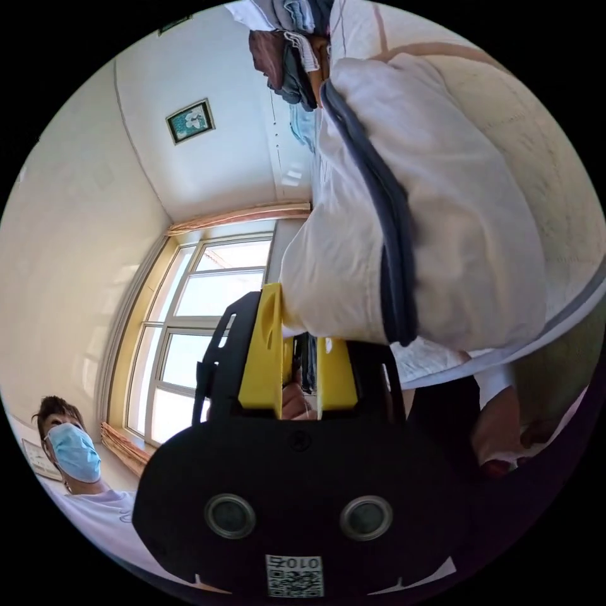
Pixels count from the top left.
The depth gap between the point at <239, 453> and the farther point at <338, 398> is 2 centimeters.
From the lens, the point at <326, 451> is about 4 centimeters away.
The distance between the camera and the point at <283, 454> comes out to 4 centimeters.
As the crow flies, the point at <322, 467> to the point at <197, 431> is 4 centimeters.
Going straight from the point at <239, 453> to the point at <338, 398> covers 4 centimeters.
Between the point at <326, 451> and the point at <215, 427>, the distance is 4 centimeters.
